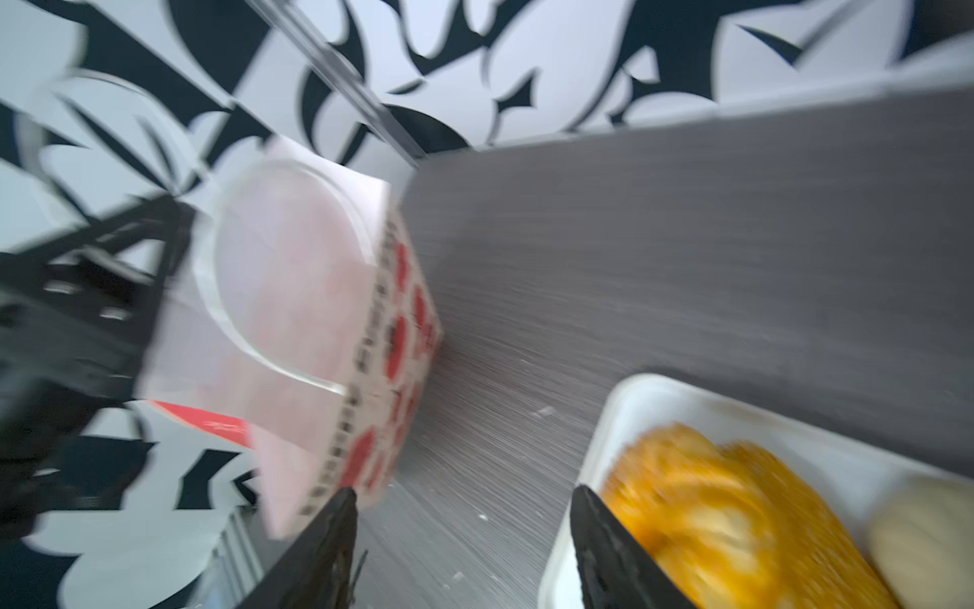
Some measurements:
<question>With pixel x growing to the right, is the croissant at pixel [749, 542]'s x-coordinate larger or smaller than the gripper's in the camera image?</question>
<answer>Larger.</answer>
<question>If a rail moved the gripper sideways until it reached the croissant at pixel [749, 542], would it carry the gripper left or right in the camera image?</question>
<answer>Right.</answer>
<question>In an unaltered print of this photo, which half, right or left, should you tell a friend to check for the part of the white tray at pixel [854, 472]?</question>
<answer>Right.</answer>
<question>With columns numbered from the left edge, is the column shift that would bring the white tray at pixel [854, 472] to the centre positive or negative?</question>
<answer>Negative.</answer>
